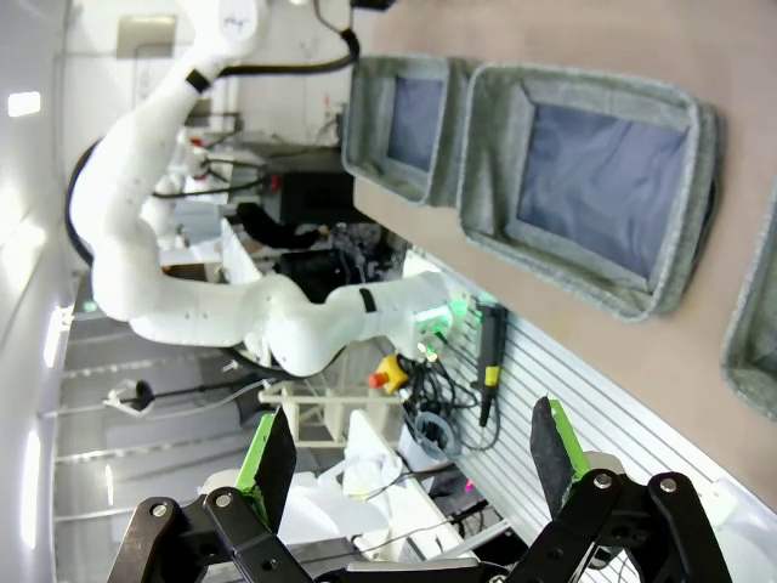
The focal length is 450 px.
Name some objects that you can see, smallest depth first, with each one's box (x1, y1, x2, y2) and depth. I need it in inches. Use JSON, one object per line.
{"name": "gray fabric storage bin", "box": [721, 186, 777, 421], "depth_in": 11.7}
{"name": "gray fabric storage bin", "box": [458, 64, 721, 321], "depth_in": 17.7}
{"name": "gray fabric storage bin", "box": [342, 56, 477, 206], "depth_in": 29.8}
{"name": "black handheld tool", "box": [477, 304, 509, 428], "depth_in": 32.0}

